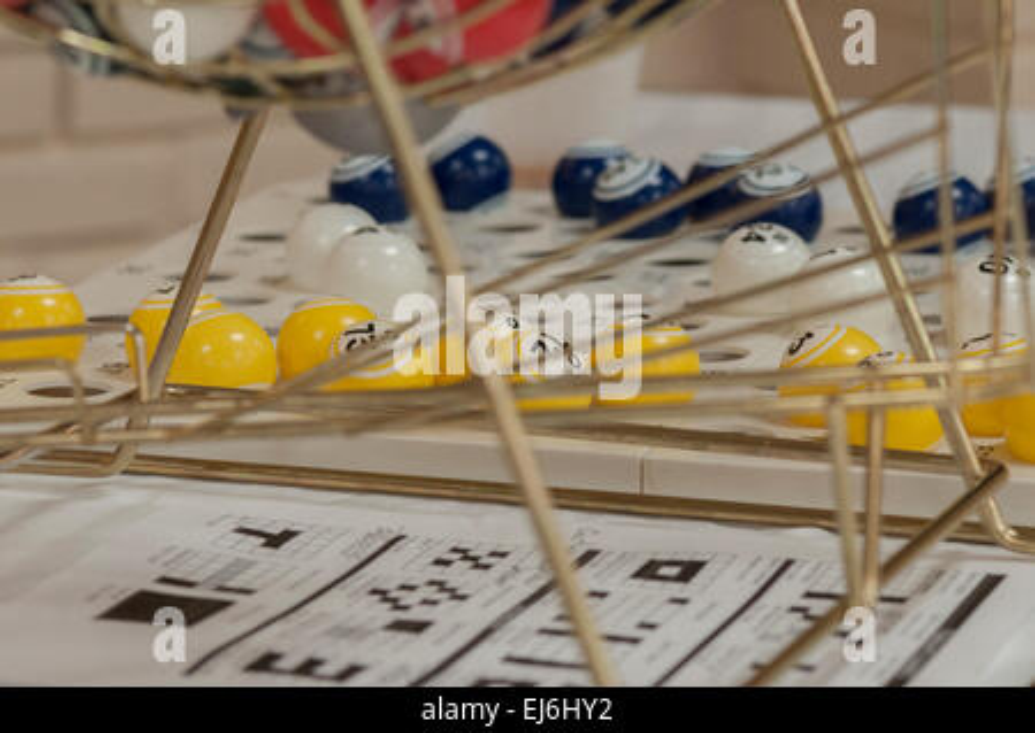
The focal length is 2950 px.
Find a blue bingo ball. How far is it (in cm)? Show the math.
Pixel: (928, 207)
Edge pixels: (893, 212), (987, 201)
Size in the image = √((987 - 893)² + (212 - 201)²) = 95 px
Actual size ≈ 2.2 cm
Distance from the camera = focal length · actual size / size in the image = 2950 · 2.2 / 95 = 68.3 cm
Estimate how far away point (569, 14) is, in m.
0.406
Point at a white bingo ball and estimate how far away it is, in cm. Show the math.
Pixel: (849, 290)
Edge pixels: (806, 265), (905, 343)
Size in the image = √((905 - 806)² + (343 - 265)²) = 126 px
Actual size ≈ 2.6 cm
Distance from the camera = focal length · actual size / size in the image = 2950 · 2.6 / 126 = 60.9 cm
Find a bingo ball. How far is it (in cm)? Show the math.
Pixel: (362, 118)
Edge pixels: (293, 111), (451, 120)
Size in the image = √((451 - 293)² + (120 - 111)²) = 158 px
Actual size ≈ 2.4 cm
Distance from the camera = focal length · actual size / size in the image = 2950 · 2.4 / 158 = 44.8 cm
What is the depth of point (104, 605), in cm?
46.4
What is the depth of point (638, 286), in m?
0.635
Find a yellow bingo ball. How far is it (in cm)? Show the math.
Pixel: (224, 352)
Edge pixels: (178, 352), (274, 355)
Size in the image = √((274 - 178)² + (355 - 352)²) = 96 px
Actual size ≈ 1.8 cm
Distance from the camera = focal length · actual size / size in the image = 2950 · 1.8 / 96 = 55.3 cm
